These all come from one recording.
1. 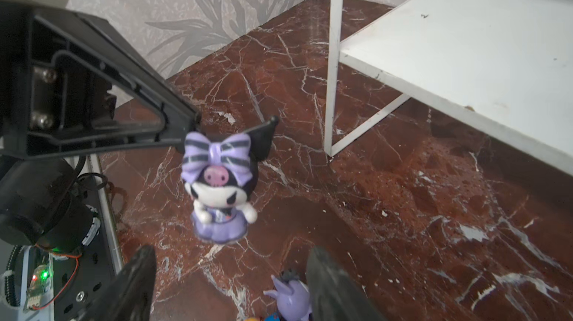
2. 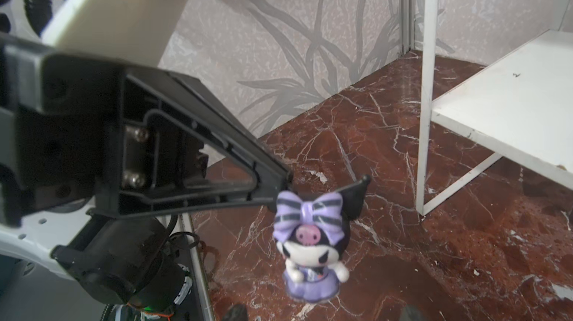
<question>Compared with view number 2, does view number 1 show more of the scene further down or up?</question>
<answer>Down</answer>
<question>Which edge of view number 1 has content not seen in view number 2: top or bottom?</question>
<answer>Bottom</answer>
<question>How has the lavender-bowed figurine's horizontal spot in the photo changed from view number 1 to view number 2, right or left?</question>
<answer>Right</answer>
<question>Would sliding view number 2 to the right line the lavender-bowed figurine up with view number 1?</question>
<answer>No</answer>
